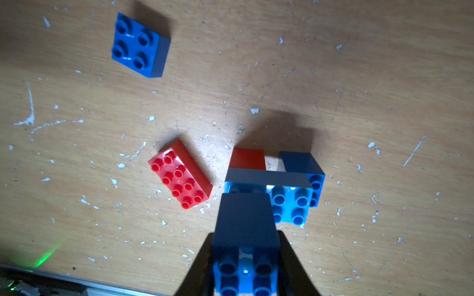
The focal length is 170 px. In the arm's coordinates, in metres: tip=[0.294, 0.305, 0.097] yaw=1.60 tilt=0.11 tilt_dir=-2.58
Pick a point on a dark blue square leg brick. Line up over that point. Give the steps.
Dark blue square leg brick: at (140, 48)
Where the gripper would land: (240, 241)
Offset right in the picture ≈ -0.082 m
Offset up in the picture ≈ 0.101 m
Picture right, in the arm's axes = (cos(yaw), sin(yaw)) = (cos(1.60), sin(1.60)) = (-0.029, 1.000)
Picture up, in the arm's axes = (-sin(yaw), cos(yaw)) = (-1.000, -0.029)
Move = offset right * picture right + offset up * picture up = -0.082 * (-0.029, 1.000) + 0.101 * (-1.000, -0.029) = (-0.099, -0.085) m
Goal = tip + move = (0.294, 0.305) + (-0.099, -0.085) = (0.195, 0.220) m
Distance to move = sqrt((-0.099)^2 + (-0.085)^2) = 0.130 m
Already lined up (within 0.02 m)? 0.130 >= 0.02, so no
